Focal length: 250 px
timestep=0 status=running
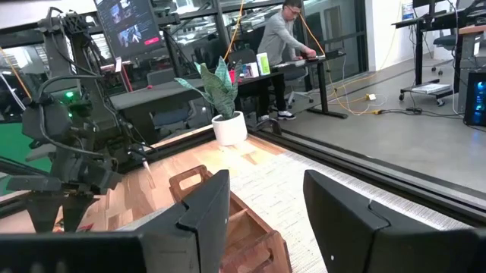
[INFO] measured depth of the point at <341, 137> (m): 2.57
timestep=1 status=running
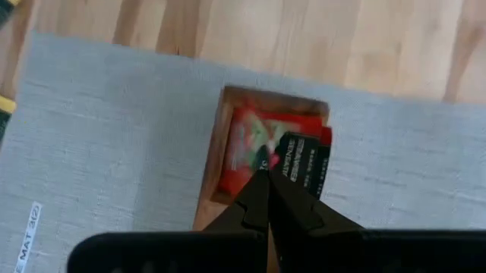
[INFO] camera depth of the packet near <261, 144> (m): 0.18
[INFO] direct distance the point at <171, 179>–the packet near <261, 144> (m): 0.10
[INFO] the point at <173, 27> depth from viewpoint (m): 0.23
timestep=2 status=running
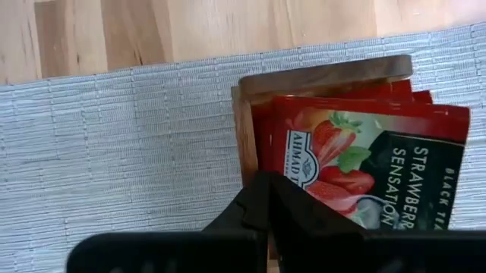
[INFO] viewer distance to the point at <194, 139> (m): 0.15
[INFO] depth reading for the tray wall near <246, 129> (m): 0.11
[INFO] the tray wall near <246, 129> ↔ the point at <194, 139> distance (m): 0.06
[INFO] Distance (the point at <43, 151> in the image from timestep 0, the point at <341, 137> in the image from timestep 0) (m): 2.40
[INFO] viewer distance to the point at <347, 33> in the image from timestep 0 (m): 4.29
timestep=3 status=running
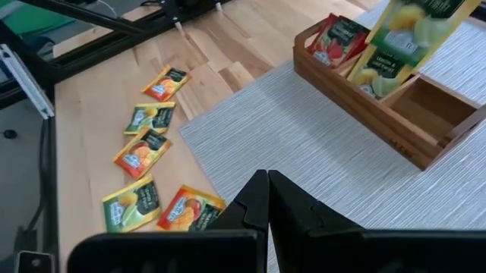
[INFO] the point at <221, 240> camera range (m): 0.03
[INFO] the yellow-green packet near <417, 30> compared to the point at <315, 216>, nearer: point at <315, 216>
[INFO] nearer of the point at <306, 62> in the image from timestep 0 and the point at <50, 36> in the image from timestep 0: point at <50, 36> in the image from timestep 0
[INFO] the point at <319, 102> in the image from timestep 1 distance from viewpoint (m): 0.16
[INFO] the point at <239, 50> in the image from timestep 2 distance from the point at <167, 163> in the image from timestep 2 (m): 0.08
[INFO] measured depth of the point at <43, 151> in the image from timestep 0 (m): 0.88
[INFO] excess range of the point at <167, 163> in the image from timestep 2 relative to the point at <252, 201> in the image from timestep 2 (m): 0.08
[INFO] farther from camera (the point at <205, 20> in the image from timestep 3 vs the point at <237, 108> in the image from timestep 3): point at <205, 20> in the image from timestep 3
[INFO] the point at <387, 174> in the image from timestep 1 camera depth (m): 0.22
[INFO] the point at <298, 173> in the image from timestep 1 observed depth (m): 0.16
